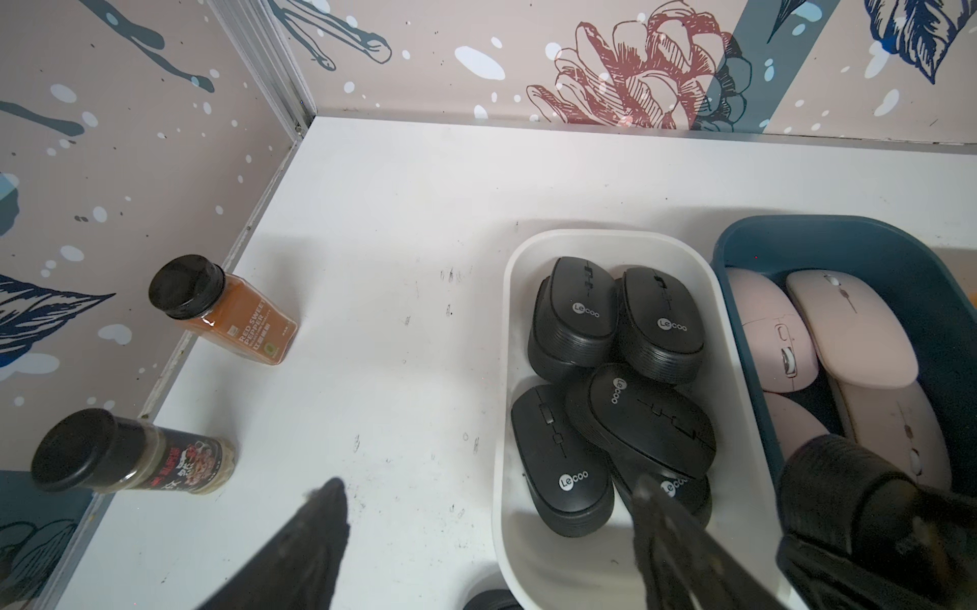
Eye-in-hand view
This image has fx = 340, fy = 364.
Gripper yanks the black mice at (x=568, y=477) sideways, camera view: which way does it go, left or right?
left

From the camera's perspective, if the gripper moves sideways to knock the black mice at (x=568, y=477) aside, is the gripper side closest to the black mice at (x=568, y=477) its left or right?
right

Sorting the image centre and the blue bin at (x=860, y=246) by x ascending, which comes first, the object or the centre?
the centre

